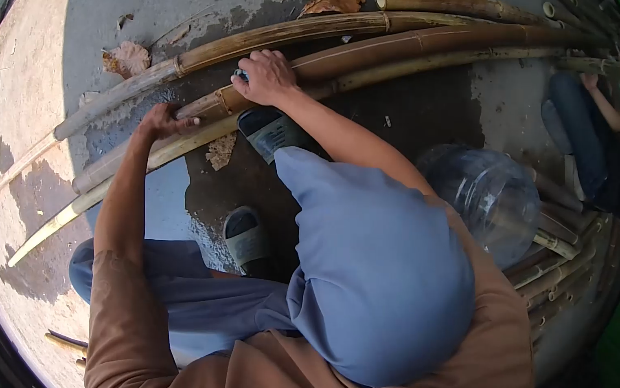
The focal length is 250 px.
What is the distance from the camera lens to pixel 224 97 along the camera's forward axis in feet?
1.613

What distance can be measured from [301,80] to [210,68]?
27.3cm

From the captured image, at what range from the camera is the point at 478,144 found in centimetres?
70.1

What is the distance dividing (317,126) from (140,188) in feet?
1.077

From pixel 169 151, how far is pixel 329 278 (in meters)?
0.582

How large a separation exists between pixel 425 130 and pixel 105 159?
3.030 feet

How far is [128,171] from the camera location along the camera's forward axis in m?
0.343

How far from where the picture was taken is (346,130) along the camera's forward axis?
15.08 inches

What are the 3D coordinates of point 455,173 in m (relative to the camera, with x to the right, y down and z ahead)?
(0.286, -0.040, 0.430)

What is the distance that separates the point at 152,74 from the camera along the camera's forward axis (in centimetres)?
50.0

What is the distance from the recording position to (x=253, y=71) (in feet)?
1.437

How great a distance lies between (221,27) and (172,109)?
0.943ft

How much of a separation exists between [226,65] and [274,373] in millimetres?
661

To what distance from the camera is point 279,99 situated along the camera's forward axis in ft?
1.443

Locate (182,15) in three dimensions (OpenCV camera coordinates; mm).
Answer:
(-368, -530, 529)

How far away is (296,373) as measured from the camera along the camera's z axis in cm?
19.6

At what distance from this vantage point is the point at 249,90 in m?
0.449

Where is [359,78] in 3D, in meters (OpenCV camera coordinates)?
(0.123, -0.281, 0.560)
